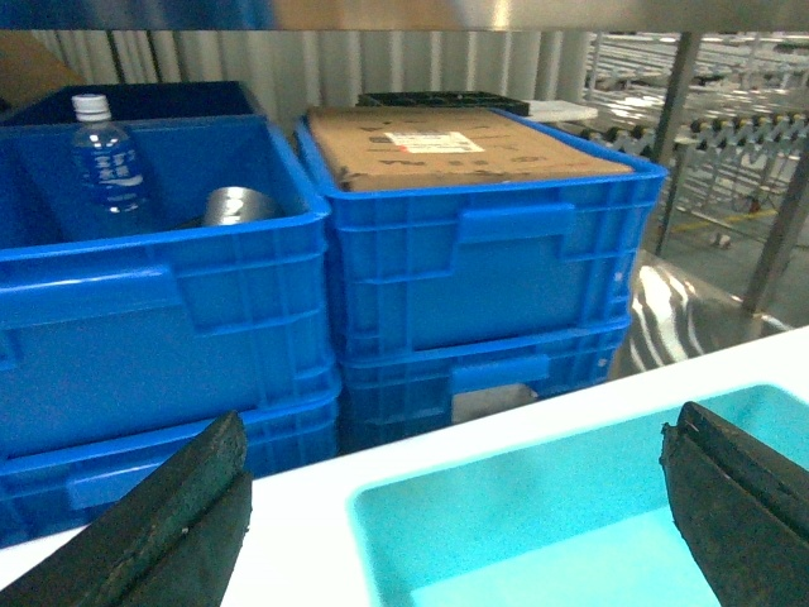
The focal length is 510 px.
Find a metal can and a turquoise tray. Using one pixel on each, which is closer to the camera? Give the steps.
Metal can: pixel (242, 206), depth: about 51.5 cm
Turquoise tray: pixel (381, 533), depth: about 29.7 cm
Compare the depths: 29.7 < 51.5
Closer to the camera: turquoise tray
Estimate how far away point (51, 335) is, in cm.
32.9
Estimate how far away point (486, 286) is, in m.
0.470
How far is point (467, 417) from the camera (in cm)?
55.1
